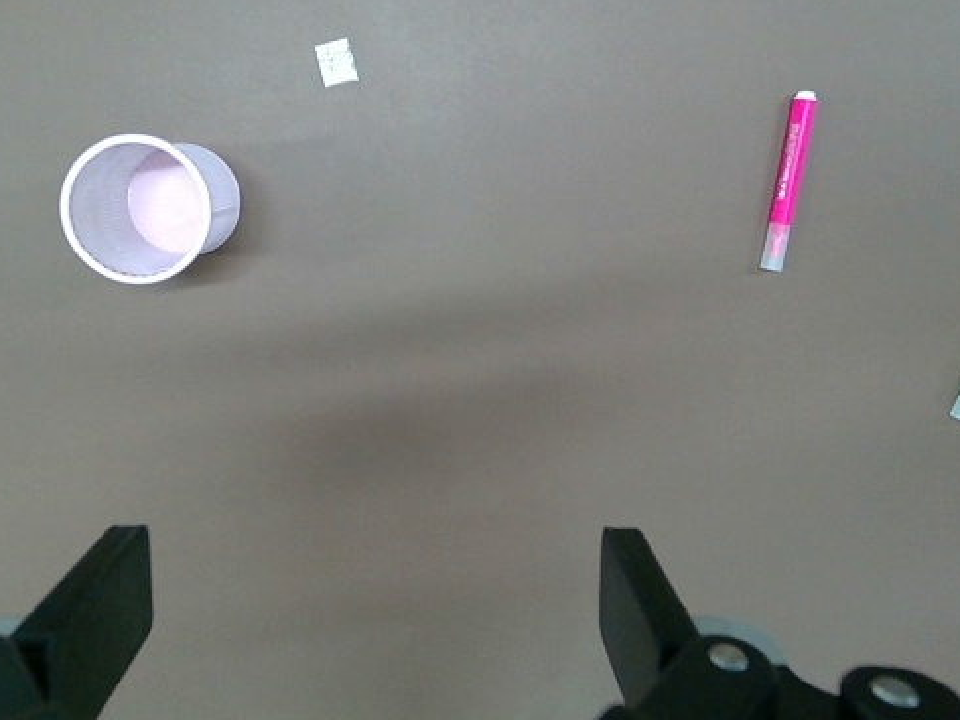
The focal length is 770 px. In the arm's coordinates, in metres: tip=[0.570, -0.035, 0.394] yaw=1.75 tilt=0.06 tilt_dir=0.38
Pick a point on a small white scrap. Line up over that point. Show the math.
Small white scrap: at (338, 64)
Spot straight below the gripper: (405, 260)
Gap right in the image ≈ -0.044 m
Gap up in the image ≈ 0.140 m
Image right, in the arm's axes = (cos(yaw), sin(yaw)) = (cos(1.75), sin(1.75)) = (-0.178, 0.984)
Image up, in the arm's axes = (-sin(yaw), cos(yaw)) = (-0.984, -0.178)
Move = gap right · image right + gap up · image up = -0.044 · (-0.178, 0.984) + 0.140 · (-0.984, -0.178) = (-0.130, -0.068) m
Target = tip + move = (0.570, -0.035) + (-0.130, -0.068) = (0.440, -0.103) m
Length of the move = √((-0.130)² + (-0.068)²) = 0.147 m
Lined up before moving (within 0.02 m)? 0.147 ≥ 0.02, so no
